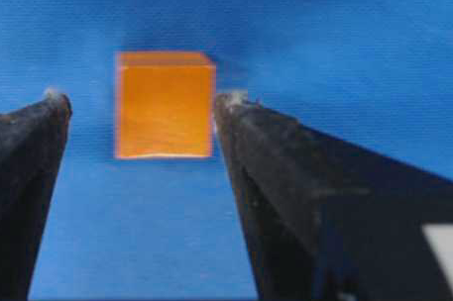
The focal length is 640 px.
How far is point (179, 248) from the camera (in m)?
0.204
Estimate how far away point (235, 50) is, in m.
0.191
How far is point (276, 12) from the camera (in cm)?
18.9
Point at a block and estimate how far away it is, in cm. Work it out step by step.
Position in the image: (163, 104)
Edge pixels: (165, 50), (165, 157)
Size in pixels = 157 − 50 = 107 px
Physical size ≈ 3.1 cm
Depth = focal length × physical size / size in pixels = 640 × 3.1 / 107 = 18.5 cm
